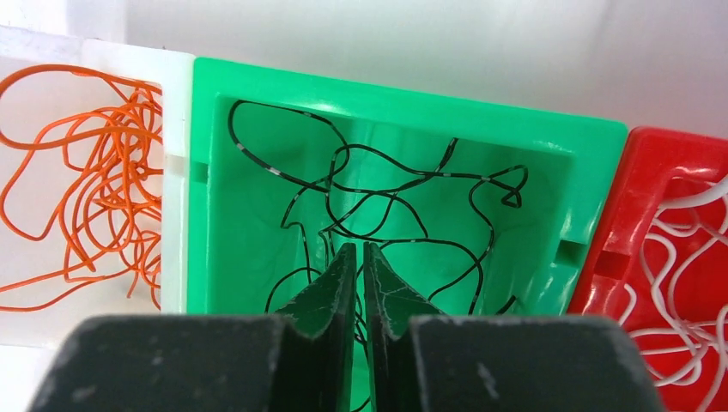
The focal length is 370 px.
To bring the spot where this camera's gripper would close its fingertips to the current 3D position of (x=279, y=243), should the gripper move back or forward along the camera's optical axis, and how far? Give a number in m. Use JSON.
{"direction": "forward", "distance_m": 0.022}

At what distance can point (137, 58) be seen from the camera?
11.6 centimetres

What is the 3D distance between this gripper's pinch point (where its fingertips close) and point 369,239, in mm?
39

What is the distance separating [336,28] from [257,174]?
0.274ft

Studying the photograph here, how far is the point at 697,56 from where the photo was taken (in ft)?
0.47

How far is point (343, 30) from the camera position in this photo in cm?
17.3

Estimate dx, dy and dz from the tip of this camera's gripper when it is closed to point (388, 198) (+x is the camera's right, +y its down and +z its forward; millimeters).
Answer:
(14, -21, 33)

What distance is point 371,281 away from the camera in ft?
0.34

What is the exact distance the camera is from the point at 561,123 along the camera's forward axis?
9.2cm

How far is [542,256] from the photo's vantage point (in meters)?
0.10

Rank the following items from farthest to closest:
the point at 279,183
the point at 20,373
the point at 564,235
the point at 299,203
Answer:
the point at 20,373
the point at 299,203
the point at 279,183
the point at 564,235

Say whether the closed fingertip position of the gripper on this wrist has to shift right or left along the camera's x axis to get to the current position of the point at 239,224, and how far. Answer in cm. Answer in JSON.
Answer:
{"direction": "left", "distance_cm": 4.4}

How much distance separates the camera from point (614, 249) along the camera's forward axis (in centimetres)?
9.5

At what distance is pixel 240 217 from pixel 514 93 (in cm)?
12.6

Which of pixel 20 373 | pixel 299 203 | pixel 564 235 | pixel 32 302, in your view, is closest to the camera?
pixel 564 235

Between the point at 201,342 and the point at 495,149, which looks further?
the point at 495,149

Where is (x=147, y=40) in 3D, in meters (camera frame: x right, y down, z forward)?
(-0.116, -0.090, 0.198)

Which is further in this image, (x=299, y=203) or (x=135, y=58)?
(x=299, y=203)

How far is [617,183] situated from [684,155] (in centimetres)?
1.5

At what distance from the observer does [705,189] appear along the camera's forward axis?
0.09 metres

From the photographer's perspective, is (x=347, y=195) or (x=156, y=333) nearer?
(x=156, y=333)

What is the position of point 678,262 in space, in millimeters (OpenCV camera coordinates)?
(130, 22, 151)

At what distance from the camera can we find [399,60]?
170mm

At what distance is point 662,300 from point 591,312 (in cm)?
7.3

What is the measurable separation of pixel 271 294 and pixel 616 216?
0.459ft

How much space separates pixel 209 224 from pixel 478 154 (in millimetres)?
115

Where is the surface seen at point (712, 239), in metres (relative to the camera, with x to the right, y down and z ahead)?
(0.135, 0.012, 0.142)
